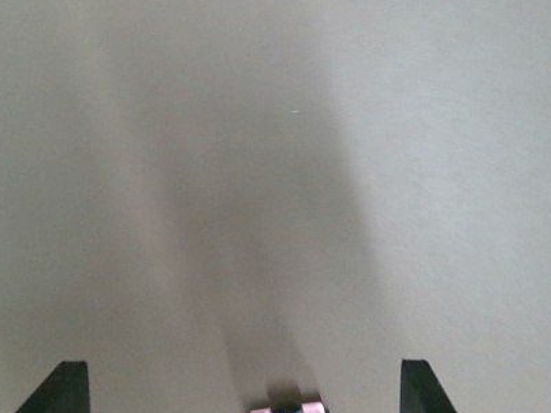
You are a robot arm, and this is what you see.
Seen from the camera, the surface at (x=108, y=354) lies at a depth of 37 cm.
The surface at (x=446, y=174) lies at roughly 32 cm from the camera.
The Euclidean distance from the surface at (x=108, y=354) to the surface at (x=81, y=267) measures 6 cm.
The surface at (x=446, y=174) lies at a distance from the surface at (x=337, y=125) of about 7 cm.
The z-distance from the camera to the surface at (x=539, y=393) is 33 cm.
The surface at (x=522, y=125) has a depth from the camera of 31 cm.
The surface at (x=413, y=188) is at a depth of 33 cm.
